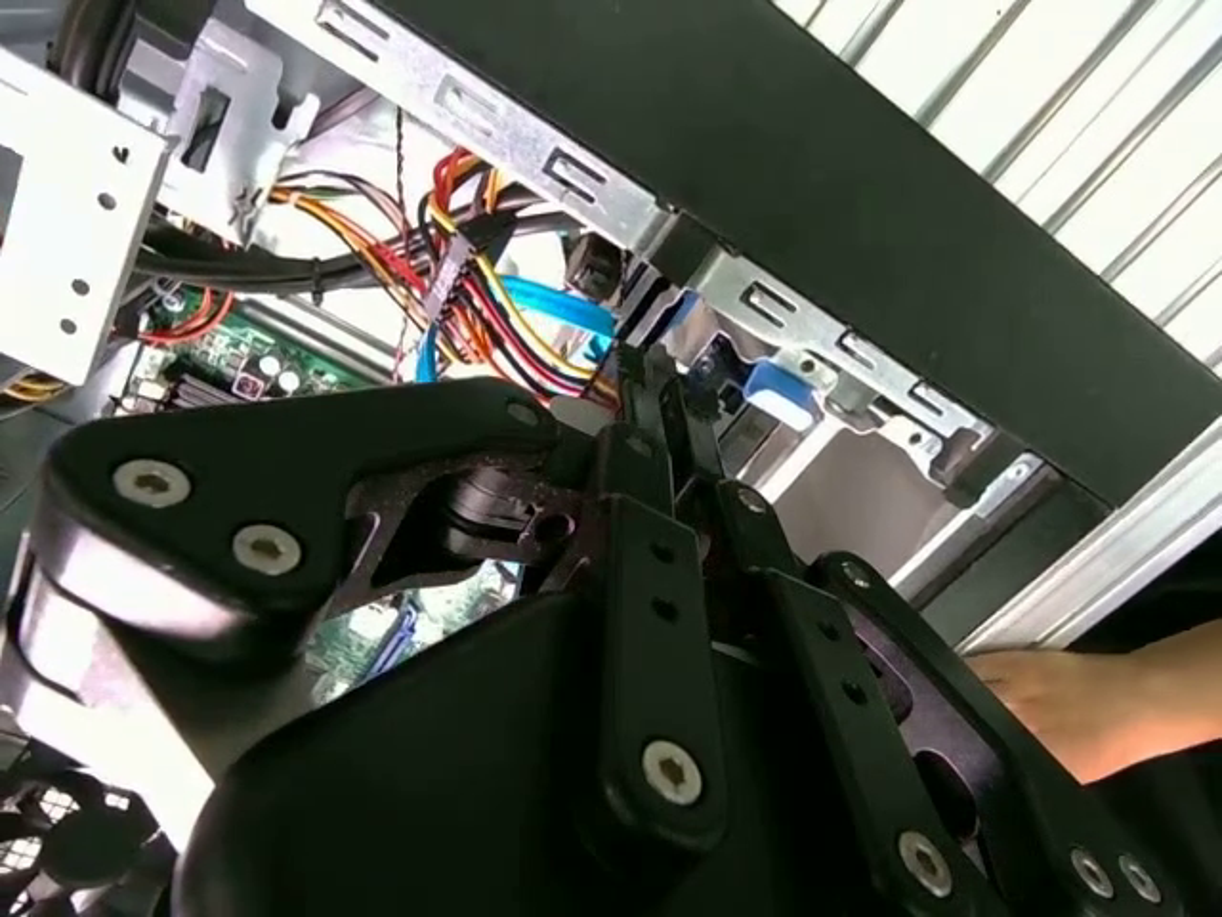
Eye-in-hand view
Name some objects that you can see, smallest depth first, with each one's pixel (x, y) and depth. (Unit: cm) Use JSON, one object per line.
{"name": "silver metal bracket", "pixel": [356, 37], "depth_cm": 12.8}
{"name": "silver metal bracket", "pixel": [88, 182], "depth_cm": 14.3}
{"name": "black cable", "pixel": [117, 50], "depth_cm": 14.7}
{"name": "silver metal bracket", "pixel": [736, 287], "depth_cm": 15.5}
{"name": "blue flat cable", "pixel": [581, 312], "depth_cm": 21.9}
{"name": "silver metal bracket", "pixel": [226, 119], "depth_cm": 23.3}
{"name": "black cable", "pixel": [545, 222], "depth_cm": 24.1}
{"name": "green circuit board", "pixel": [228, 354], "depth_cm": 31.8}
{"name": "black computer fan", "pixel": [63, 833], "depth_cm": 33.2}

